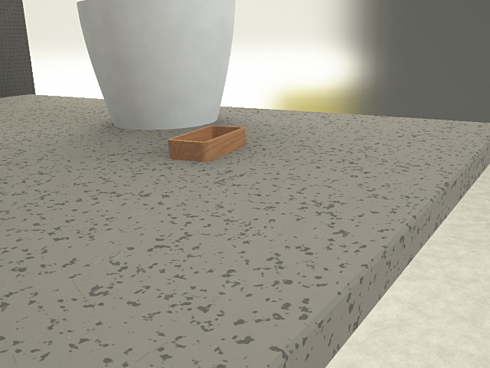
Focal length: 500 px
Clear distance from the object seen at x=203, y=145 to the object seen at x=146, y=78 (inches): 3.9
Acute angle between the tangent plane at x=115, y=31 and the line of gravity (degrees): 7
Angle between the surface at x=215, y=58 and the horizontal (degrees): 78
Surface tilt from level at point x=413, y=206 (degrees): 0
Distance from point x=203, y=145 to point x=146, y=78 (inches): 7.7
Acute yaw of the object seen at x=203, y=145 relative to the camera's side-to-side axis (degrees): 64
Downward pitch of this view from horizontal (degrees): 16
